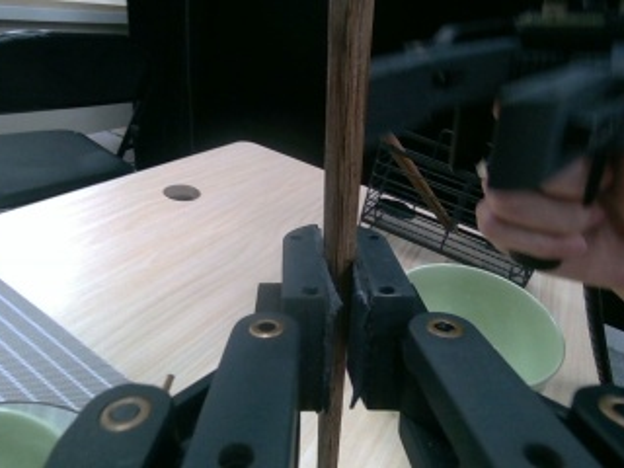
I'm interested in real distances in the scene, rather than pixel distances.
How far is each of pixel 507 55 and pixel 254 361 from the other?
156 millimetres

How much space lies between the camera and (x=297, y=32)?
126.1 centimetres

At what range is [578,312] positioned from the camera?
51.2 cm

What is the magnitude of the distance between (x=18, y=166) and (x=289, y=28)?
0.842m

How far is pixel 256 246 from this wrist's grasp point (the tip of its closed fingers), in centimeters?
38.5

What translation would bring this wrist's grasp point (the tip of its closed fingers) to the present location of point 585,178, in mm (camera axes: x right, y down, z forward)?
(108, -30, 64)

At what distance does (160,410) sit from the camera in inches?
2.11

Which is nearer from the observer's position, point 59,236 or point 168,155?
point 59,236

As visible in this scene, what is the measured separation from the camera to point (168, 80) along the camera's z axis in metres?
1.510

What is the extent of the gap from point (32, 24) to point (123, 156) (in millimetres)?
596

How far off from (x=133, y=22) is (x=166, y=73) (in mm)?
192

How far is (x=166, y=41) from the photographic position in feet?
4.695

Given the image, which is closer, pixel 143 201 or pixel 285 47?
pixel 143 201

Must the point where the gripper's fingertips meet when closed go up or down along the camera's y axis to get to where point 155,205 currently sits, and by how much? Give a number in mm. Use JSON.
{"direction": "up", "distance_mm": 43}

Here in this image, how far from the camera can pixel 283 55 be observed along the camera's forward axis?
1322 mm

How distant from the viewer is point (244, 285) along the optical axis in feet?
1.394

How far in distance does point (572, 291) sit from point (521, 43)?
482 millimetres

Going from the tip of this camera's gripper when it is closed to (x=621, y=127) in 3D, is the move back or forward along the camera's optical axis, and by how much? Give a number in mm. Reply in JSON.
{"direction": "forward", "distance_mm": 23}

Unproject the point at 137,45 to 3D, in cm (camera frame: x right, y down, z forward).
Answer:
(-40.2, -43.3, 94.8)

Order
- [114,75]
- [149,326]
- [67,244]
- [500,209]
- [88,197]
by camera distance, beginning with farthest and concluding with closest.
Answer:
[114,75], [88,197], [67,244], [149,326], [500,209]

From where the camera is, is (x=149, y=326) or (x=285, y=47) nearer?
(x=149, y=326)

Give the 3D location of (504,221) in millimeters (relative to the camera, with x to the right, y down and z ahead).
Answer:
(88, -6, 198)

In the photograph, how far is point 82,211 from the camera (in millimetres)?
479

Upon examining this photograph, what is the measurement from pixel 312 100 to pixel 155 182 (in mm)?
846

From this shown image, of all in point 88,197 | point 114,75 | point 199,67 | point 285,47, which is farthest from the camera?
point 199,67

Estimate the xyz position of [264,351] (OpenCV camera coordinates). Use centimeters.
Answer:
(-0.7, 1.8, 6.3)

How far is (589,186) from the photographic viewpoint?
0.178 metres
